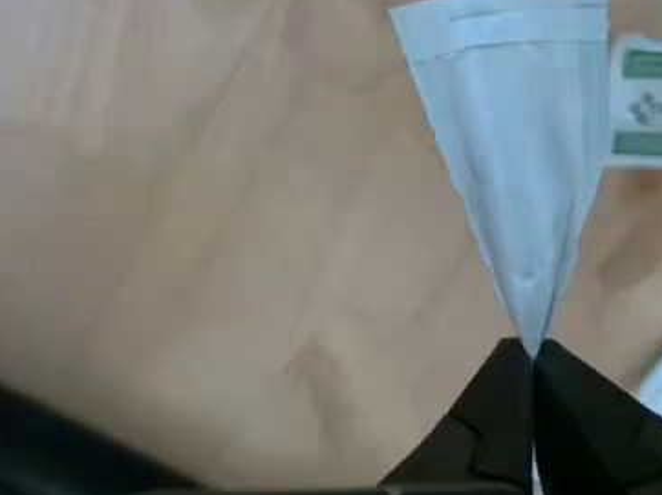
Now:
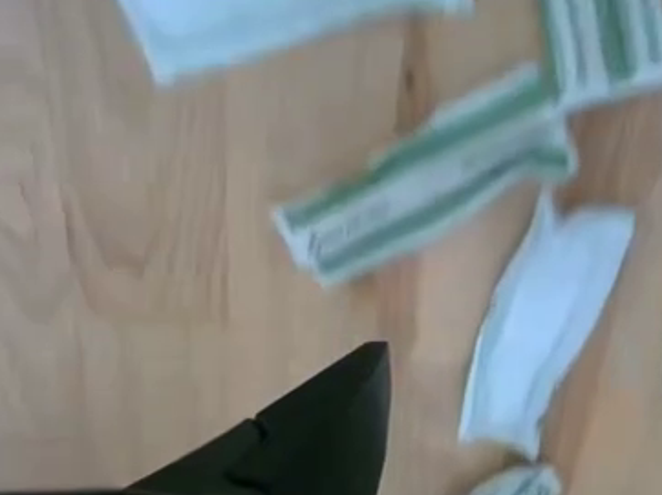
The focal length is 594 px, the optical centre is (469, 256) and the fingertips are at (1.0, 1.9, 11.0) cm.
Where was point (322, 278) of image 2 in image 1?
[612, 152]
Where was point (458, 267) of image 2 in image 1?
out of view
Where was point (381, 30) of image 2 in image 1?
out of view
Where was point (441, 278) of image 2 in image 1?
out of view
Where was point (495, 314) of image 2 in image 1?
out of view
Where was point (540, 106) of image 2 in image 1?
out of view
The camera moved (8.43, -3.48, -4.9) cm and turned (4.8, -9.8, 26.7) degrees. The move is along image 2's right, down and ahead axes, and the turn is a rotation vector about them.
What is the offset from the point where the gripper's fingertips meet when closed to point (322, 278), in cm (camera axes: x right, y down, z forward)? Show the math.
Match in image 1: (612, 152)
Lens distortion: small
With the camera's turn undone = (612, 152) rotated by (-4.8, 9.8, -26.7) degrees = (664, 119)
Disparity in x = 664 − 322 = 342 px
Pixels from centre = 664 − 469 = 195 px
Depth = (focal length × move right − pixels from centre × move ahead) ÷ disparity = (594 × 8.43 − 195 × (-4.9)) ÷ 342 = (5007.42 − (-955.5)) ÷ 342 = 5962.92 ÷ 342 = 17.4 cm
Right of the camera = (x − centre x) × depth ÷ focal length = (322 − 469) × 17.4 ÷ 594 = -4.3 cm
Down from the camera = (y − centre y) × depth ÷ focal length = (278 − 256) × 17.4 ÷ 594 = 0.6 cm
Offset = (right, down, depth) − fingertips = (-4.3, 0.6, 17.4) − (1.0, 1.9, 11.0) = (-5.3, -1.3, 6.4) cm
Would the fingertips close on that exact spot? no
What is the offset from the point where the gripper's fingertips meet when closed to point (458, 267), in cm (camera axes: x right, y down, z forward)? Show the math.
Match in image 1: out of view, so can't triangulate
Depth by eye ≈ 17.4 cm
Right of the camera = (x − centre x) × depth ÷ focal length = (458 − 469) × 17.4 ÷ 594 = -0.3 cm
Down from the camera = (y − centre y) × depth ÷ focal length = (267 − 256) × 17.4 ÷ 594 = 0.3 cm
Offset = (right, down, depth) − fingertips = (-0.3, 0.3, 17.4) − (1.0, 1.9, 11.0) = (-1.3, -1.6, 6.4) cm
Would the fingertips close on that exact spot? no
